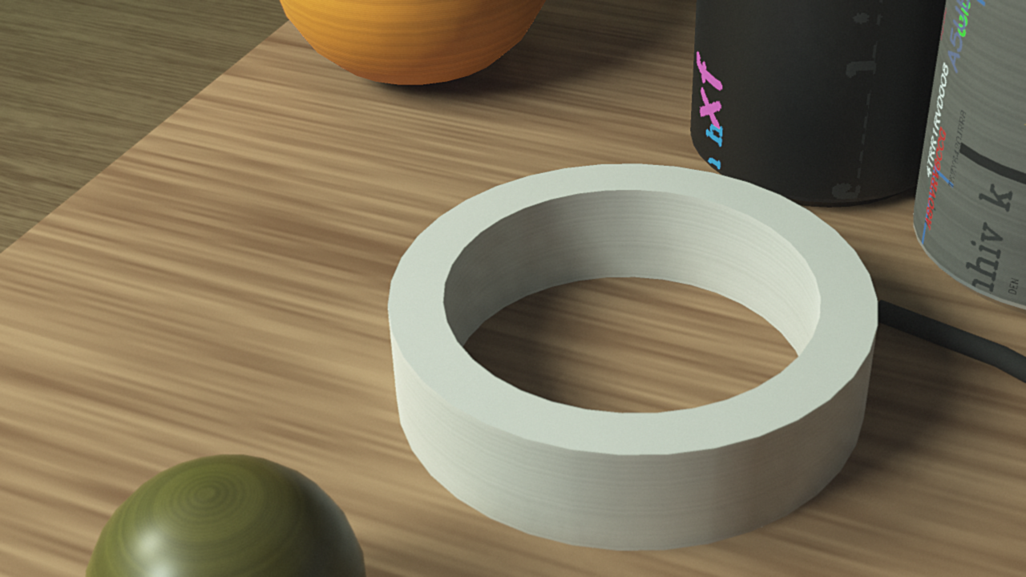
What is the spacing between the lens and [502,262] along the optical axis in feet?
1.081

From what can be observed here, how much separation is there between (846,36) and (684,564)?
0.132 meters

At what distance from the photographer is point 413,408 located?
28.9 cm

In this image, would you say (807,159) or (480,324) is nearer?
(480,324)

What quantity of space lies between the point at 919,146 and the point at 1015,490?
0.104 meters

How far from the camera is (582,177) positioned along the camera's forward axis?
335 mm

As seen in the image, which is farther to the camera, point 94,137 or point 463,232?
point 94,137

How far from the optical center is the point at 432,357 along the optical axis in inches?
11.19

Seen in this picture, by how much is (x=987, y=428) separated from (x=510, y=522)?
0.099m

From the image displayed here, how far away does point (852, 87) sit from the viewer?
1.121 feet

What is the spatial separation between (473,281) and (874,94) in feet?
0.343

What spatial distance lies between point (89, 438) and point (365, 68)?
14.0cm

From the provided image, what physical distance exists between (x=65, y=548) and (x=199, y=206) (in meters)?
0.118

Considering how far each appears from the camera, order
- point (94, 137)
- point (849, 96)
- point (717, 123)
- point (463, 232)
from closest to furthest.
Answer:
point (463, 232) < point (849, 96) < point (717, 123) < point (94, 137)

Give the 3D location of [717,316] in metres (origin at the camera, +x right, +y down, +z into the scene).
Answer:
(0.046, 0.006, 0.332)

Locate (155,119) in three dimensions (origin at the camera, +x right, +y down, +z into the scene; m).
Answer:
(-0.428, -0.203, 1.769)

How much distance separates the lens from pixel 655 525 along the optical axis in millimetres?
271

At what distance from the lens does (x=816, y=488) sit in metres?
0.284

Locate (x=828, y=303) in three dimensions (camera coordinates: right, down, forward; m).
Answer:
(0.063, 0.003, 0.294)

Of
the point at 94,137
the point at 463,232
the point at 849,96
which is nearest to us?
the point at 463,232

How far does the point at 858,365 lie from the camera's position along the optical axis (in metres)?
0.278

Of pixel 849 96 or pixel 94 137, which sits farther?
pixel 94 137

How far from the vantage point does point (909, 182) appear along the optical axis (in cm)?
36.3
